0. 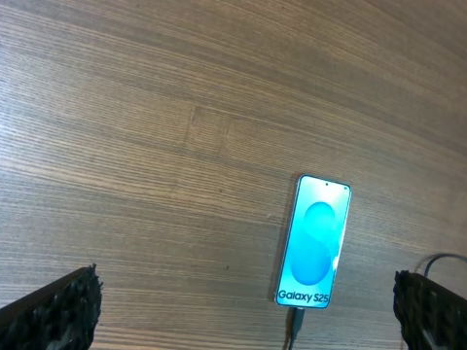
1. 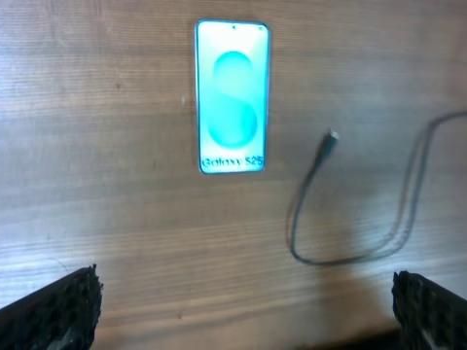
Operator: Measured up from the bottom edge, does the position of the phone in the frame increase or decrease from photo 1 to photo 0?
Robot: Decrease.
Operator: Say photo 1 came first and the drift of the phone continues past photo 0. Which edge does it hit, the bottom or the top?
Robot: The bottom.
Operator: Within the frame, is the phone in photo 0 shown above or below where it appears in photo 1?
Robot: Below.
